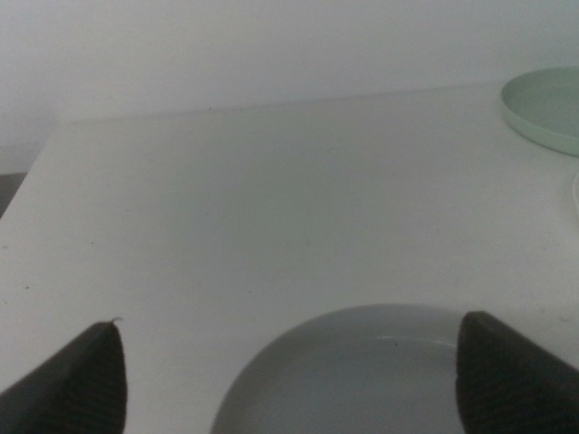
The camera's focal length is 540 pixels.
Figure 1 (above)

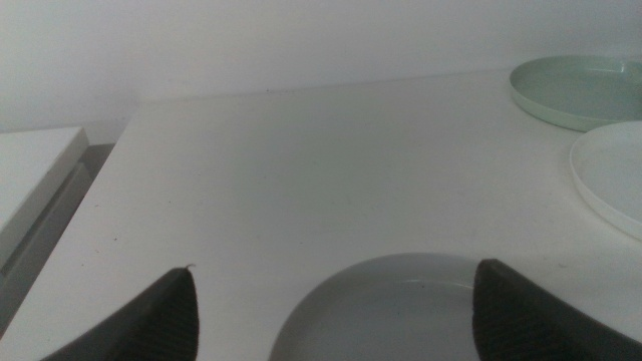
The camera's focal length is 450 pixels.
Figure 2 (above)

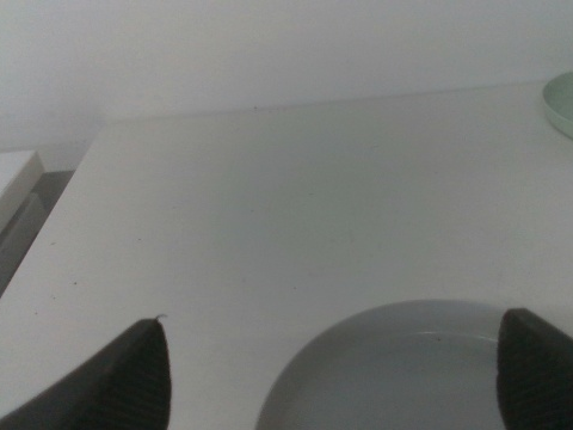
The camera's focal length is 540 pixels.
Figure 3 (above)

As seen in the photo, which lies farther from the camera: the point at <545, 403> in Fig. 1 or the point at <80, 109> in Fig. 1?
The point at <80, 109> in Fig. 1.
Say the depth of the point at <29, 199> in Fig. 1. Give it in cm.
47.6 cm.
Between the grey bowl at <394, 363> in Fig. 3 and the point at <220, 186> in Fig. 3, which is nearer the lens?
The grey bowl at <394, 363> in Fig. 3.
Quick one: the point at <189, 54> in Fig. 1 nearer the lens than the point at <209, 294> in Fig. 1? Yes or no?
No.
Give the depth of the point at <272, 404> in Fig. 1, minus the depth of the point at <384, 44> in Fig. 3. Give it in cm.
-29.4 cm.
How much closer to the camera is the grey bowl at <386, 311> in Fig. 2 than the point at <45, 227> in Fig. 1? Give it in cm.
14.2 cm.
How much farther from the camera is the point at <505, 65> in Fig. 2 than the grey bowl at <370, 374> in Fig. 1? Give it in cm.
31.9 cm.
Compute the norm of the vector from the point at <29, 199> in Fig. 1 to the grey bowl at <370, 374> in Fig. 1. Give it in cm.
34.2 cm.
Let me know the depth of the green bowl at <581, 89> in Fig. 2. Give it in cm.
53.9 cm.
